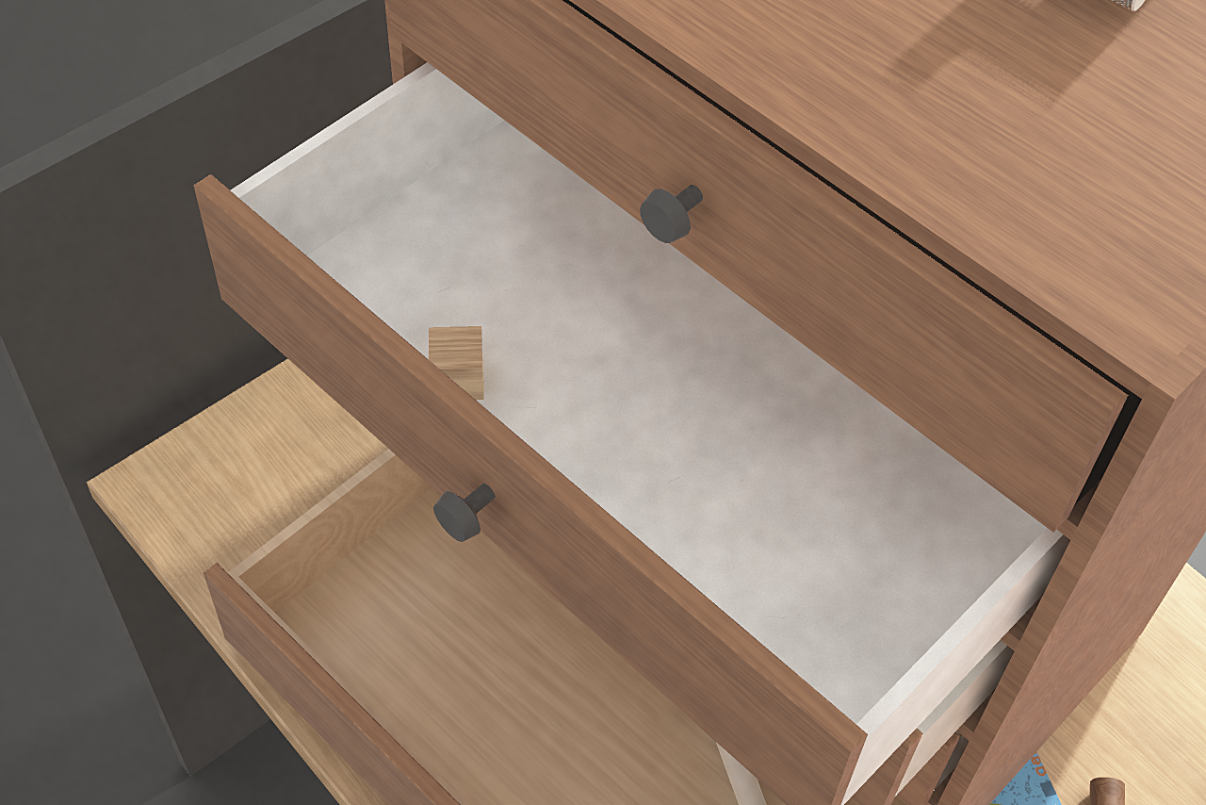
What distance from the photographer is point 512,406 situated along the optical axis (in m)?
0.964

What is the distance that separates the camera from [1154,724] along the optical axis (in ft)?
4.144

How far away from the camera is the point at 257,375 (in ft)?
4.841

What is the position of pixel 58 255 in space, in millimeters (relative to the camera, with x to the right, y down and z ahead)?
(-393, -106, 1213)

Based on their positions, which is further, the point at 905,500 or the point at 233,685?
the point at 233,685

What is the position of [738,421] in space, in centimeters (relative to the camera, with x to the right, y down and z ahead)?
(7.8, 1.1, 96.3)

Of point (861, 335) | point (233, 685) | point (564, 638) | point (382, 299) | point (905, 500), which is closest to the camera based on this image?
point (861, 335)

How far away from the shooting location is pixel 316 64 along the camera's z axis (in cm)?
126.5

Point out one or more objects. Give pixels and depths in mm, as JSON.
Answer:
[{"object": "cube", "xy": [459, 356], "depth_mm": 946}]

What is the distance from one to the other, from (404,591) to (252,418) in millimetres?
221

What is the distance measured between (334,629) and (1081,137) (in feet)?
2.333

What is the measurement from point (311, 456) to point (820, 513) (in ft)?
1.889

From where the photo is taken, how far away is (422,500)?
4.387ft

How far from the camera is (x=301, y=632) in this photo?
1.266 m

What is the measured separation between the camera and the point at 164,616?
163.0 cm

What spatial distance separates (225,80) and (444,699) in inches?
18.83

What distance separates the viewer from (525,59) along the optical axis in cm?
88.2

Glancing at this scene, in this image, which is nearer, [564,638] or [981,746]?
[981,746]
